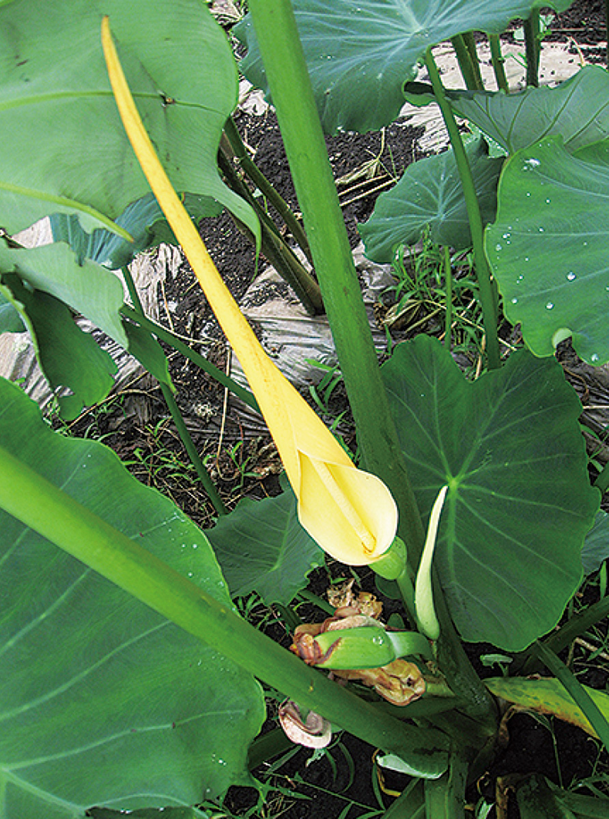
Nearer to camera: the thick green petiole at <472, 216>, or the yellow flower? yellow flower
please estimate depth for the large green leaf at <496, 486>
(Unit: centimetres) Roughly is fine. Number only. 84
hey which is further back, the surface at <509, 574> or the green bud sheath at <425, 575> surface at <509, 574>
Guess how far the surface at <515, 250> is from the lens. (Unit: centimetres) Roughly is fine. Number only. 74
What's the additional depth of the surface at <522, 136> compared with the surface at <189, 679> (centimetres)? Roughly is fine. Number only. 24
